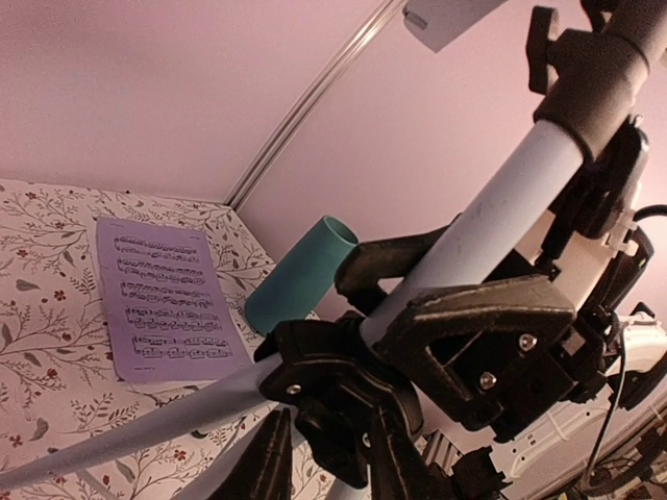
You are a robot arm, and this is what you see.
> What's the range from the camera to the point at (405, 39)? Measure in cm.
70.3 centimetres or so.
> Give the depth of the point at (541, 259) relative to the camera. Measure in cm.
The depth is 14.2 centimetres.
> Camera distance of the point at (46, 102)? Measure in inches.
14.6 inches, roughly.
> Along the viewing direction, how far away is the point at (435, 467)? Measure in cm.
It's about 55.7 centimetres away.
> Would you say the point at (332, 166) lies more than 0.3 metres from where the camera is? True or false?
true
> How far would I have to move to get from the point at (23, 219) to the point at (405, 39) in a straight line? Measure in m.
0.812 metres
